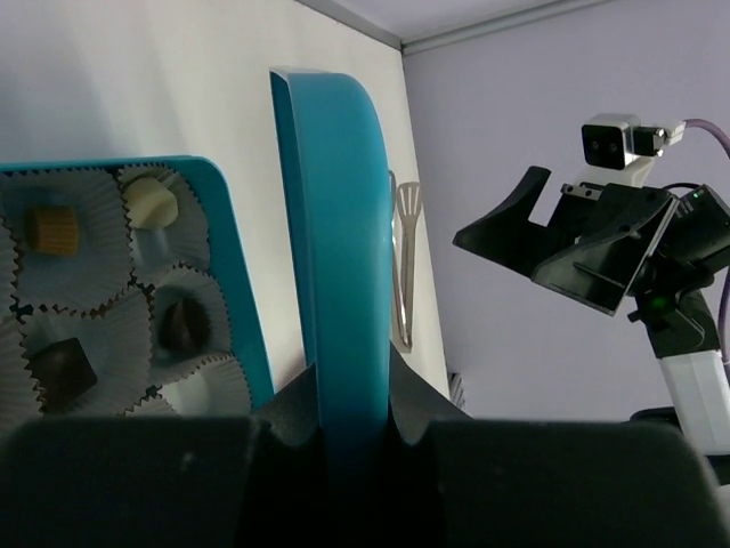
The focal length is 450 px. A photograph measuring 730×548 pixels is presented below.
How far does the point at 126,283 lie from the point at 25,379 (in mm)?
63

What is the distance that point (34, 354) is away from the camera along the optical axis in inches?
7.91

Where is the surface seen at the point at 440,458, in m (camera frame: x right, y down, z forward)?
(0.006, 0.014, 0.034)

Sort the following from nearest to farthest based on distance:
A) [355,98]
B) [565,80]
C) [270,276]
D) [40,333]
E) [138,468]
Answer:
[138,468] → [355,98] → [40,333] → [270,276] → [565,80]

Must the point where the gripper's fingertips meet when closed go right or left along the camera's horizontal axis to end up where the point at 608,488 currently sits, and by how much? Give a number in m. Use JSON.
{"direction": "right", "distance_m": 0.020}

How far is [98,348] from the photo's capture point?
239 millimetres

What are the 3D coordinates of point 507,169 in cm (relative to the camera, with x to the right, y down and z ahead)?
(27.9, -21.2, 88.6)

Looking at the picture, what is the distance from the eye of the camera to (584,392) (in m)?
0.964

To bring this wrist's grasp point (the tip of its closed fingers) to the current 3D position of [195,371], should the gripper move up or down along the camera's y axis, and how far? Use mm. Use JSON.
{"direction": "down", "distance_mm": 40}

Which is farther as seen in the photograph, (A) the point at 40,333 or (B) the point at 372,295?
(A) the point at 40,333

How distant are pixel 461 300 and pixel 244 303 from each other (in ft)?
2.527

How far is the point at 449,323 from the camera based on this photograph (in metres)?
1.032

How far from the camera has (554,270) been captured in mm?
322

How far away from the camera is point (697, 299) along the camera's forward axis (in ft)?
1.376

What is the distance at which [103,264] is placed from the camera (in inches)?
9.18

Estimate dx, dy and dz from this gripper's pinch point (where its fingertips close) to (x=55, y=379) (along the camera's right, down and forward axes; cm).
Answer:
(-14.3, 3.0, 5.9)

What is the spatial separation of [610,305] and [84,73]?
1.253 feet

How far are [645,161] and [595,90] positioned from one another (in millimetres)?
505

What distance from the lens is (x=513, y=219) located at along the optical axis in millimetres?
422

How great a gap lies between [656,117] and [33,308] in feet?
3.017

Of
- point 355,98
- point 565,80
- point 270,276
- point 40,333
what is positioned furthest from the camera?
point 565,80

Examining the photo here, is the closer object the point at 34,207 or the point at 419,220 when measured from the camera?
the point at 34,207

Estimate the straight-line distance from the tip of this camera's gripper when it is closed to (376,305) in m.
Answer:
0.080

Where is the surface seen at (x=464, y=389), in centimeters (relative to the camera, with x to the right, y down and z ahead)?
(23.9, 27.4, 108.1)

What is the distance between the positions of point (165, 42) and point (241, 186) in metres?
0.115

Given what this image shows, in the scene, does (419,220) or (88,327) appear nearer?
(88,327)

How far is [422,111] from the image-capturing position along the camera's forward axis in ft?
2.973
